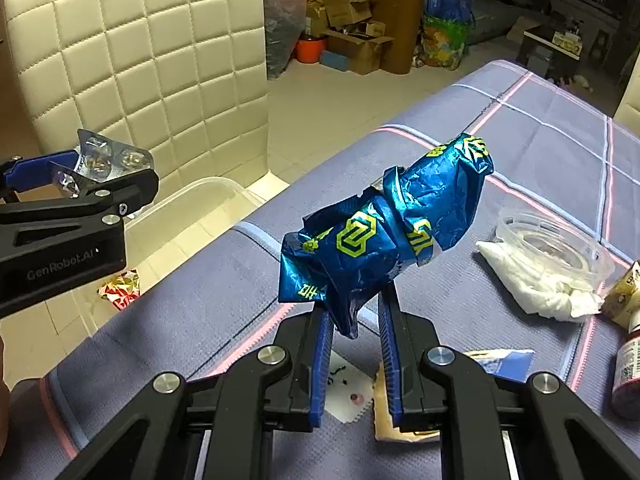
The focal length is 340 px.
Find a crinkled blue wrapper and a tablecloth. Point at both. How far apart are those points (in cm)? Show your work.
Crinkled blue wrapper: at (385, 238), depth ≈ 9.1 cm
Tablecloth: at (246, 314), depth ≈ 16.6 cm
Offset across the image ≈ 8.0 cm
Depth offset = 16.6 - 9.1 = 7.5 cm
Straight-line distance = √(offset across the image² + depth offset²) = √(8.0² + 7.5²) = 11.0 cm
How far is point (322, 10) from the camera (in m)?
2.013
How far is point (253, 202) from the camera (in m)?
0.424
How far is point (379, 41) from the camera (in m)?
2.047
